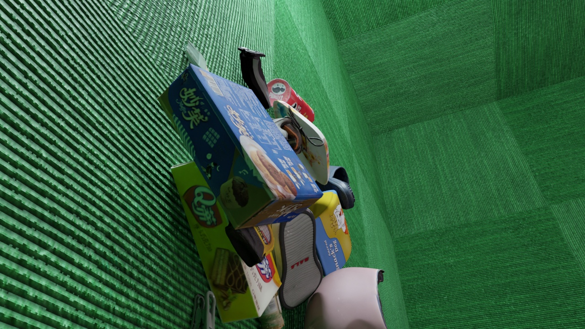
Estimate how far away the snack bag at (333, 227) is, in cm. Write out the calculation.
Edges: (323, 191), (342, 267)
Actual size across the line of sight ~ 18.8 cm
Size in the image = sqrt((342 - 323)**2 + (267 - 191)**2) = 78 px
Focal length ~ 420 px
Depth = focal length * actual size / size in the image = 420 * 18.8 / 78 = 101.2 cm
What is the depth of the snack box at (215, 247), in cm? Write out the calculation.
Edges: (192, 161), (245, 319)
Actual size across the line of sight ~ 24.3 cm
Size in the image = sqrt((245 - 192)**2 + (319 - 161)**2) = 167 px
Depth = focal length * actual size / size in the image = 420 * 24.3 / 167 = 61.1 cm
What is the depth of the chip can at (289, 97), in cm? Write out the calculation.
Edges: (268, 90), (314, 112)
Actual size across the line of sight ~ 13.6 cm
Size in the image = sqrt((314 - 268)**2 + (112 - 90)**2) = 51 px
Depth = focal length * actual size / size in the image = 420 * 13.6 / 51 = 112.0 cm
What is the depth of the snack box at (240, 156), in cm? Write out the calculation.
Edges: (183, 71), (287, 221)
Actual size across the line of sight ~ 24.3 cm
Size in the image = sqrt((287 - 183)**2 + (221 - 71)**2) = 183 px
Depth = focal length * actual size / size in the image = 420 * 24.3 / 183 = 55.8 cm
